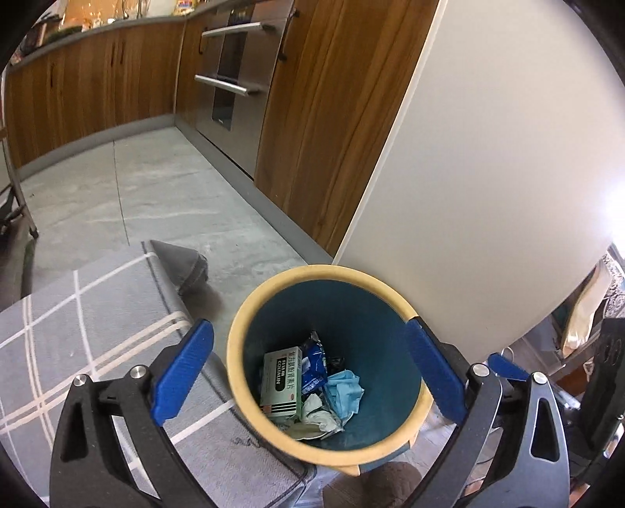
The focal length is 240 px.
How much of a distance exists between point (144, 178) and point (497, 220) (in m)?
1.123

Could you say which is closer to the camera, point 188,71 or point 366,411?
point 366,411

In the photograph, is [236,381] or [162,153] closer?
[236,381]

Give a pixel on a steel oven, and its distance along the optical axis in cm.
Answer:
(234, 77), 61.4 cm

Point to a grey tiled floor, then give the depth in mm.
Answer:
(136,187), 753 mm

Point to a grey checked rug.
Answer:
(97, 312)

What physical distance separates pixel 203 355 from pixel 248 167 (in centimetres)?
74.3

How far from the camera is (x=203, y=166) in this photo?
3.114 ft

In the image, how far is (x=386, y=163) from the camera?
28.8 centimetres

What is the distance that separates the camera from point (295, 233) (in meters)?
0.681

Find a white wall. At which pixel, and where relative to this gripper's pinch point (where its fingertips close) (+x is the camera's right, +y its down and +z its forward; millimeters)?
(488,156), offset (192, -142, 59)

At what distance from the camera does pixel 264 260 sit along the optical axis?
2.204ft

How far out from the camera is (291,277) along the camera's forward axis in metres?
0.310

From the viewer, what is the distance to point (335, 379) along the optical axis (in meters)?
0.404

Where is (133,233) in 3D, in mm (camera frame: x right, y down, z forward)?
(-553, -71, 602)

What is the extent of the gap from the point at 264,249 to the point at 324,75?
495 millimetres

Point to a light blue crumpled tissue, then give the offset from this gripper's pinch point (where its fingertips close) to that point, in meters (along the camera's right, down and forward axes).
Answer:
(346,392), offset (0.064, 0.202, 0.237)

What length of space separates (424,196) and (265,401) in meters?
0.378

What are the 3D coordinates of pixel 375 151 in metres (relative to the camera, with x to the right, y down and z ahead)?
(0.121, -0.194, 0.403)

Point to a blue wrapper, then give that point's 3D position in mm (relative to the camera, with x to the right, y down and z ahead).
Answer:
[315, 362], at (10, 180, 383)

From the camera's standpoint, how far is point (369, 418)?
1.036ft

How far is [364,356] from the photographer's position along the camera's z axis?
0.398 meters

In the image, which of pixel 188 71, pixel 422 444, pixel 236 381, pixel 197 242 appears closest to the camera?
pixel 236 381
